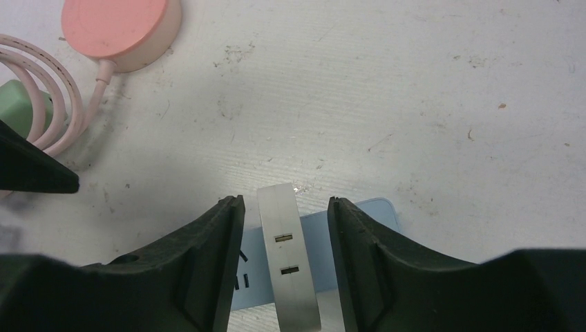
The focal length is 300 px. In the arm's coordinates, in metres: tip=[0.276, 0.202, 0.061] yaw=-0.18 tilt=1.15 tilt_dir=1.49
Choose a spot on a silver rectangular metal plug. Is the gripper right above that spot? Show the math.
Silver rectangular metal plug: pixel (287, 256)
Spot straight below the gripper: (304, 214)
Gap right in the picture ≈ 0.007 m (measured parallel to the ground, though from here the point appears left of the landing spot)
Gap up in the picture ≈ -0.025 m
Picture right, in the arm's axes = (cos(yaw), sin(yaw)) = (cos(-0.18), sin(-0.18)) = (0.984, -0.179)
Picture up, in the arm's axes = (-sin(yaw), cos(yaw)) = (0.179, 0.984)
Move = gap right × picture right + gap up × picture up = 0.007 × (0.984, -0.179) + (-0.025) × (0.179, 0.984) = (0.002, -0.026) m
Target = tip + move = (0.276, 0.202) + (0.002, -0.026) = (0.278, 0.176) m
Length of the move = √(0.002² + (-0.026)²) = 0.026 m
Lined up (within 0.02 m)? 0.026 ≥ 0.02, so no
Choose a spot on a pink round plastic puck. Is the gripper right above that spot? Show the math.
Pink round plastic puck: pixel (121, 31)
Spot straight below the gripper: (304, 214)
Gap right in the picture ≈ -0.144 m
Gap up in the picture ≈ 0.148 m
Picture right, in the arm's axes = (cos(yaw), sin(yaw)) = (cos(-0.18), sin(-0.18)) = (0.984, -0.179)
Picture up, in the arm's axes = (-sin(yaw), cos(yaw)) = (0.179, 0.984)
Move = gap right × picture right + gap up × picture up = -0.144 × (0.984, -0.179) + 0.148 × (0.179, 0.984) = (-0.115, 0.171) m
Target = tip + move = (0.276, 0.202) + (-0.115, 0.171) = (0.161, 0.373) m
Length of the move = √((-0.115)² + 0.171²) = 0.206 m
Lined up (within 0.02 m)? 0.206 ≥ 0.02, so no
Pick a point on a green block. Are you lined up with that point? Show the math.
Green block: pixel (17, 104)
Spot straight below the gripper: (304, 214)
Gap right in the picture ≈ -0.211 m
Gap up in the picture ≈ 0.083 m
Picture right, in the arm's axes = (cos(yaw), sin(yaw)) = (cos(-0.18), sin(-0.18)) = (0.984, -0.179)
Picture up, in the arm's axes = (-sin(yaw), cos(yaw)) = (0.179, 0.984)
Move = gap right × picture right + gap up × picture up = -0.211 × (0.984, -0.179) + 0.083 × (0.179, 0.984) = (-0.193, 0.119) m
Target = tip + move = (0.276, 0.202) + (-0.193, 0.119) = (0.083, 0.321) m
Length of the move = √((-0.193)² + 0.119²) = 0.227 m
Lined up (within 0.02 m)? 0.227 ≥ 0.02, so no
